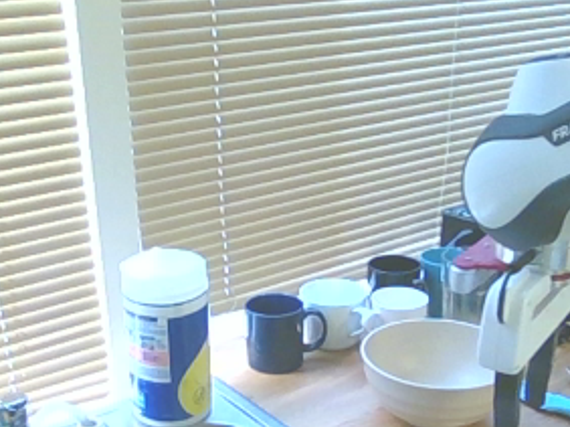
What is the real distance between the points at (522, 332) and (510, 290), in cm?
3.8
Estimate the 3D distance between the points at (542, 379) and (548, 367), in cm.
1.6
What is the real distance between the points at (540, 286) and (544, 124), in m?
0.195
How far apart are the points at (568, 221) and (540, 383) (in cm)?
30.1
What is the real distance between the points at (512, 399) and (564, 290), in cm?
11.8
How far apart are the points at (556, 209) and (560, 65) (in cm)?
16.3
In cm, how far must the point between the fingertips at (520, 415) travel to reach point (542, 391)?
4.2
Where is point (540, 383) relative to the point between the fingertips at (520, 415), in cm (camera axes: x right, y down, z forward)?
2.8, -3.1, 1.7
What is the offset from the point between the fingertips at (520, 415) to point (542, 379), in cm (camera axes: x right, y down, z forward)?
2.9, -3.5, 1.5
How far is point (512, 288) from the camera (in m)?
0.664
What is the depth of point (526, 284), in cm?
66.5
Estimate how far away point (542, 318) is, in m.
0.708
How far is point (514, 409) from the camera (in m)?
0.734
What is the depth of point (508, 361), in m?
0.671
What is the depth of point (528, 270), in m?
0.694
